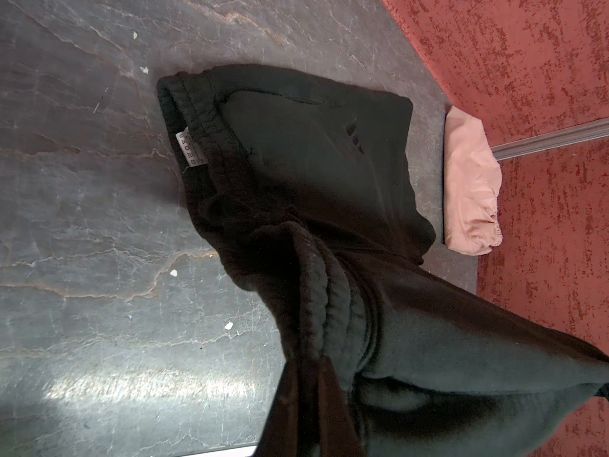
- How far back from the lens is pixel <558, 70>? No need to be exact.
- 0.58 m.
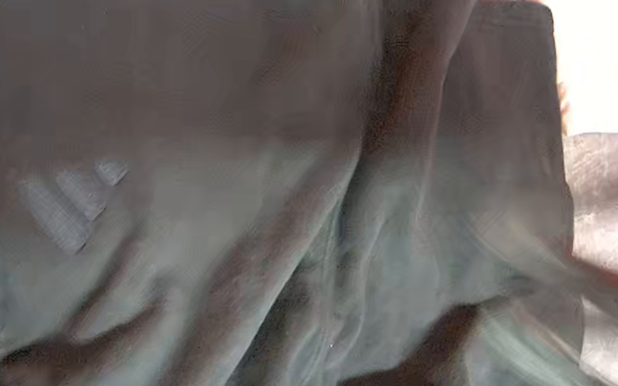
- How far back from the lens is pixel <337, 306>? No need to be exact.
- 0.33 m.
